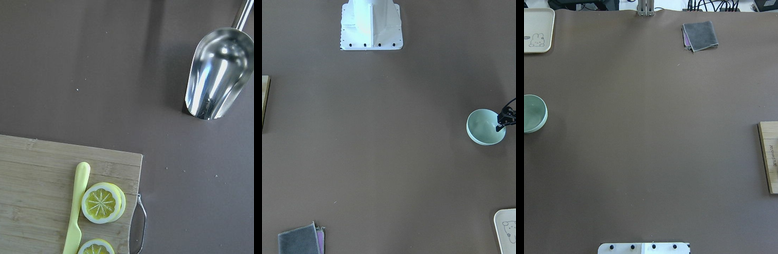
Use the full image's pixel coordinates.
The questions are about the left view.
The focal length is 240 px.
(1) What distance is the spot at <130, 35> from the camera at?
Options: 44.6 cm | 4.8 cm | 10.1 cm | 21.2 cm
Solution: 44.6 cm
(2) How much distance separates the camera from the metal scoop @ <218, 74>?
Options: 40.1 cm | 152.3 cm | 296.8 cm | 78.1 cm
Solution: 40.1 cm
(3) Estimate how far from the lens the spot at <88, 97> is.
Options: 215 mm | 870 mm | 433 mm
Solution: 433 mm
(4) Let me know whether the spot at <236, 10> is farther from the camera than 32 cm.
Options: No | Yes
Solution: Yes
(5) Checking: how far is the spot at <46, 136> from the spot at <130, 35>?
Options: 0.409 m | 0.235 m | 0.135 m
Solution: 0.235 m
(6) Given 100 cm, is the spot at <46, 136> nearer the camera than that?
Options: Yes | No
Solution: Yes
